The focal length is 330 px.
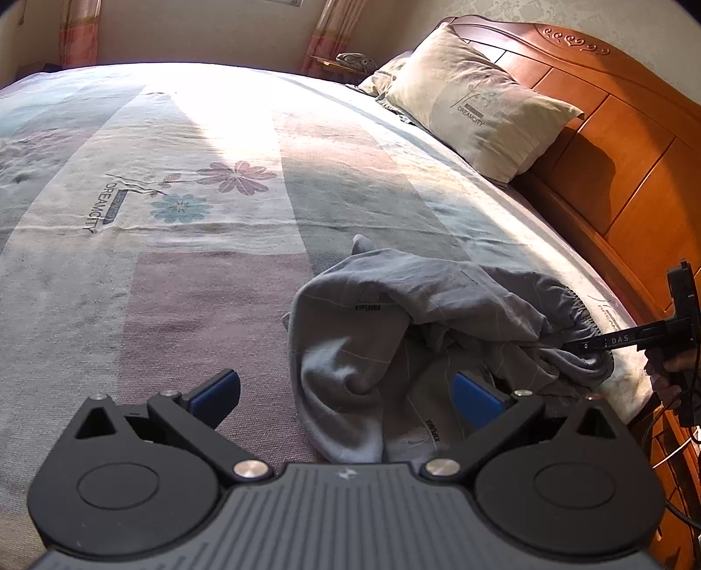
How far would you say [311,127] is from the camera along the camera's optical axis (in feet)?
2.111

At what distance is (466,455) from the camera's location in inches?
2.40

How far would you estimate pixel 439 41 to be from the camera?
0.854 meters

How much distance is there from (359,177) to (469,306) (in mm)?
373

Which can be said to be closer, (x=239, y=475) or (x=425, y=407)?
(x=239, y=475)

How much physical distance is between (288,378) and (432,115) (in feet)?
3.275

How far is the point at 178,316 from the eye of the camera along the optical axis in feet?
0.771

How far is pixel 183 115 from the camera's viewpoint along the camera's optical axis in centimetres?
52.4

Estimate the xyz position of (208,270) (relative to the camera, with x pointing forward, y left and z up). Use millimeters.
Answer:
(279, 126, 24)

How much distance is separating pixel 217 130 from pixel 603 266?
922mm

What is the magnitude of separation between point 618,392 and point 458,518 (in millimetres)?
501

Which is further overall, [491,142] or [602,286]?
[491,142]

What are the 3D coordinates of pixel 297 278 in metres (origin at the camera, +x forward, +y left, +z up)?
(0.310, 0.047, 0.018)

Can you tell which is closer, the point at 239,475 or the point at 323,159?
the point at 239,475

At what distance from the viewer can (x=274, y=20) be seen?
1.662 meters

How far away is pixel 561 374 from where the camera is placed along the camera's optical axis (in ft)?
0.945

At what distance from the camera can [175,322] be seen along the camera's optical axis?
23.0 centimetres

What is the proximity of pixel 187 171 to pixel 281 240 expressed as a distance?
0.629ft

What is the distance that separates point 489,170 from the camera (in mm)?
802

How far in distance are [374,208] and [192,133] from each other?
0.345 m

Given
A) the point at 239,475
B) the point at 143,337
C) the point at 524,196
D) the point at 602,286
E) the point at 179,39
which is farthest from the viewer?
the point at 179,39

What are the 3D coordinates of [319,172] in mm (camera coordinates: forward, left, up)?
(490, 43, 197)

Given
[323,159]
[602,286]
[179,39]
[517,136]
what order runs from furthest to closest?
[179,39], [517,136], [602,286], [323,159]
